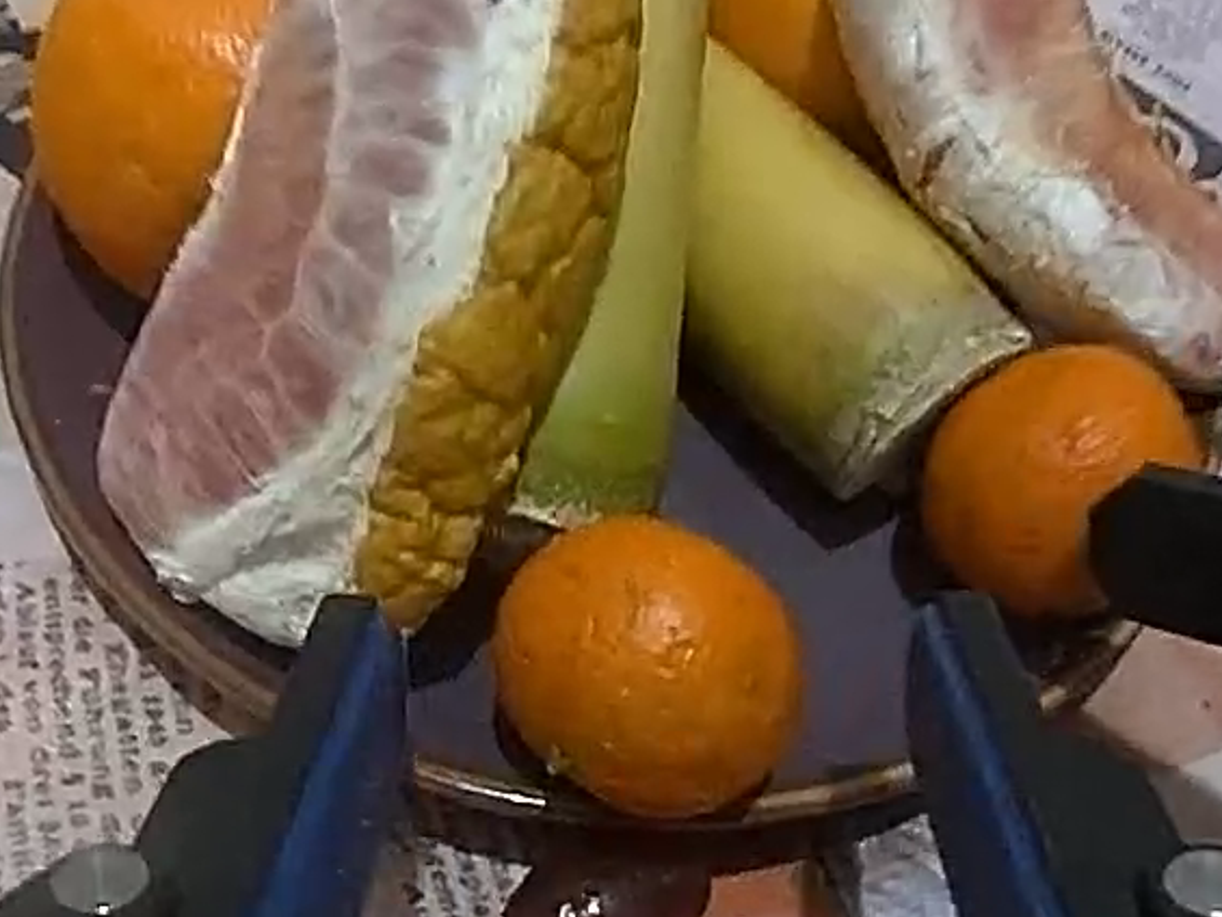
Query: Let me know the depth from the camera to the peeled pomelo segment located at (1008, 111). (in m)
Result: 0.183 m
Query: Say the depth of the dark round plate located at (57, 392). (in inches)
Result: 6.7 in
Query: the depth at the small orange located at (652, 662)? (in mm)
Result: 127 mm
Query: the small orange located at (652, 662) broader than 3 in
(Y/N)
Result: N
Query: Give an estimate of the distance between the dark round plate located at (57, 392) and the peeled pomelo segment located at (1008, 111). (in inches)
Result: 5.5 in
